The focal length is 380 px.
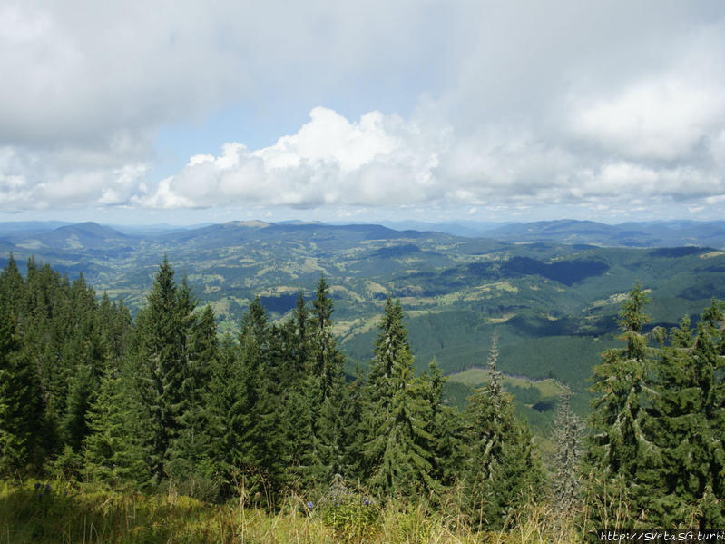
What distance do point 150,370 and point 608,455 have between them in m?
26.0

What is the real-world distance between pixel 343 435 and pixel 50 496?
62.8 feet

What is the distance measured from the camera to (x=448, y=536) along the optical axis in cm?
547

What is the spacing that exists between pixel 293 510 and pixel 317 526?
1.59ft

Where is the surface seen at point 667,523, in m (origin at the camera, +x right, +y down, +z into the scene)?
(11.68, 9.66, 14.81)

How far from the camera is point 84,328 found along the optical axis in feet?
146

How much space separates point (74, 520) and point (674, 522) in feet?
65.7

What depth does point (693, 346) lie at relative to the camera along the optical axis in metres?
15.9

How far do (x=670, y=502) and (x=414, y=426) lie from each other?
10.9 m

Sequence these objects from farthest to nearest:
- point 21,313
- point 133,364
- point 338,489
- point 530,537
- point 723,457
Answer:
point 21,313
point 133,364
point 338,489
point 723,457
point 530,537

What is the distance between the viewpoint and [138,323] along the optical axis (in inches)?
1443

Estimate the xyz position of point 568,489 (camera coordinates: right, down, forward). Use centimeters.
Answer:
(1752, 1853, 3278)

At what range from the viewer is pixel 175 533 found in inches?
195

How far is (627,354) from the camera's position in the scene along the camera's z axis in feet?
56.8

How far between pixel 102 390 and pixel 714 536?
96.9 ft

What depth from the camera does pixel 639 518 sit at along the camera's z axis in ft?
49.0

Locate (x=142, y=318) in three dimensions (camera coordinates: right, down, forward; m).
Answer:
(-18.58, 3.93, 31.81)

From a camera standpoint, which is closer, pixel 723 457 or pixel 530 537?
pixel 530 537

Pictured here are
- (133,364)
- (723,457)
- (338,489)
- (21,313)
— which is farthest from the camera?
(21,313)

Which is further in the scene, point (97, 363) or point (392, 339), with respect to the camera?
point (97, 363)

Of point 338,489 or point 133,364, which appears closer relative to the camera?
point 338,489

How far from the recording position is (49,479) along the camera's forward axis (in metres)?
12.8

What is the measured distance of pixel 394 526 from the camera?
5.74 meters
